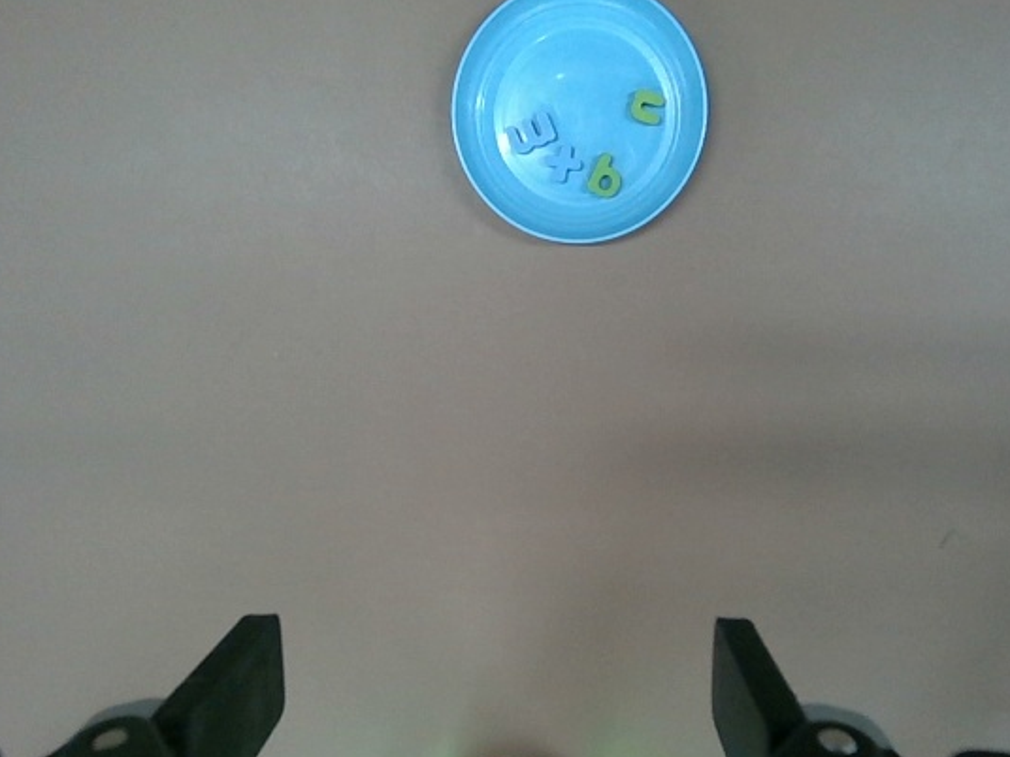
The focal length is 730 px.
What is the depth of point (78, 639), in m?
0.699
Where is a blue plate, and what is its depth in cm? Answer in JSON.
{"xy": [581, 96], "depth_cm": 58.4}
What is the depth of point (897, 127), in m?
0.586
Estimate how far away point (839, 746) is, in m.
0.102
